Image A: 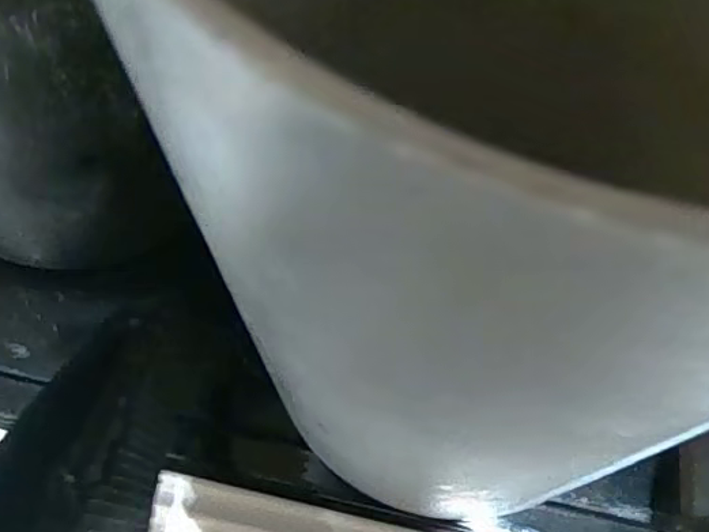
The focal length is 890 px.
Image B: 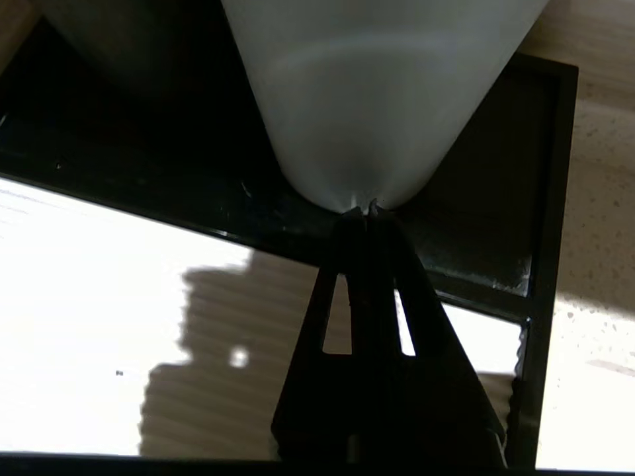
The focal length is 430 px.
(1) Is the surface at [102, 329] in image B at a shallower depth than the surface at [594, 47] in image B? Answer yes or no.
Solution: Yes.
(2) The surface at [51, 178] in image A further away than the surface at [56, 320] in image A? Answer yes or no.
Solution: No.
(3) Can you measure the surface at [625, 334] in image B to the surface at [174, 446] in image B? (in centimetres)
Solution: 19.7 centimeters.
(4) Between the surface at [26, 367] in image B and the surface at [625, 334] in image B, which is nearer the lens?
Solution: The surface at [26, 367] in image B.
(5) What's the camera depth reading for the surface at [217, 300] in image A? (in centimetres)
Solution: 15.3 centimeters.
